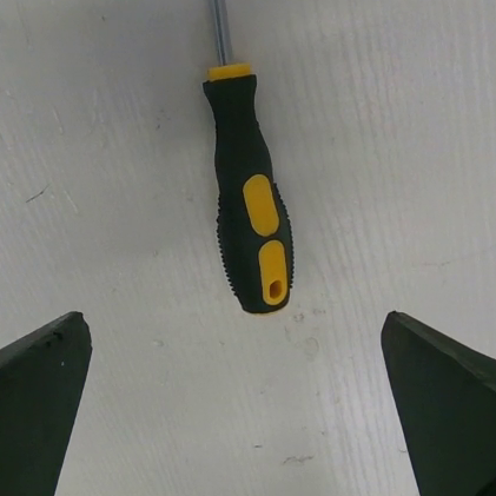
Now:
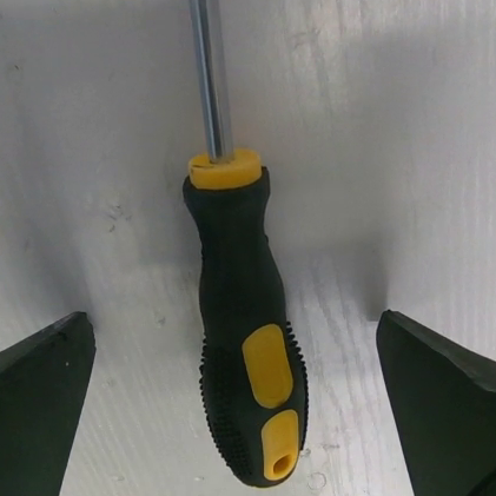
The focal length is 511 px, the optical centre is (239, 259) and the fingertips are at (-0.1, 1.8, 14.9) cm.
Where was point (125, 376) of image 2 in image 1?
[167, 246]
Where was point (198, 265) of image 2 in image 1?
[213, 141]
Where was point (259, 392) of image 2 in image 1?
[256, 224]
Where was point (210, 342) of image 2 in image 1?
[222, 193]
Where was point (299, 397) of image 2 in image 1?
[284, 233]
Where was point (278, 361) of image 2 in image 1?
[267, 202]
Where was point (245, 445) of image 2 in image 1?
[248, 269]
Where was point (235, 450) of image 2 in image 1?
[241, 274]
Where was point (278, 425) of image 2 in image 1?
[270, 251]
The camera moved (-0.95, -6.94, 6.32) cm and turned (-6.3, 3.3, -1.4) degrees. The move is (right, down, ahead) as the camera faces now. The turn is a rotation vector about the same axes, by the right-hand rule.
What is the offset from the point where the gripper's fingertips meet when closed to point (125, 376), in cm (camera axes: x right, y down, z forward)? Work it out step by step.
Same point in image 1: (167, 246)
Lens distortion: small
Without the rotation = (167, 246) rotated by (6.3, -3.3, 1.4) degrees = (137, 187)
Parallax in y = 187 - 376 = -189 px
Pixels from centre = 187 - 259 = -72 px
Depth = (focal length * move down - pixels from centre * move ahead) / parallax = (511 * (-6.94) - (-72) * 6.32) / (-189) = (-3546.34 - (-455.04)) / (-189) = -3091.3 / (-189) = 16.4 cm
Right of the camera = (x - centre x) * depth / focal length = (125 - 239) * 16.4 / 511 = -3.7 cm
Down from the camera = (y - centre y) * depth / focal length = (376 - 259) * 16.4 / 511 = 3.8 cm
Offset = (right, down, depth) - fingertips = (-3.7, 3.8, 16.4) - (-0.1, 1.8, 14.9) = (-3.6, 2.0, 1.5) cm
Would the fingertips close on that exact spot? no
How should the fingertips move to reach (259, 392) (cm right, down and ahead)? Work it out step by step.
Same point in image 1: (256, 224)
Lens distortion: small
Without the rotation = (256, 224) rotated by (6.3, -3.3, 1.4) degrees = (228, 167)
Parallax in y = 167 - 392 = -225 px
Pixels from centre = 167 - 259 = -92 px
Depth = (focal length * move down - pixels from centre * move ahead) / parallax = (511 * (-6.94) - (-92) * 6.32) / (-225) = (-3546.34 - (-581.44)) / (-225) = -2964.9 / (-225) = 13.2 cm
Right of the camera = (x - centre x) * depth / focal length = (259 - 239) * 13.2 / 511 = 0.5 cm
Down from the camera = (y - centre y) * depth / focal length = (392 - 259) * 13.2 / 511 = 3.4 cm
Offset = (right, down, depth) - fingertips = (0.5, 3.4, 13.2) - (-0.1, 1.8, 14.9) = (0.6, 1.6, -1.7) cm
Would the fingertips close on that exact spot? yes
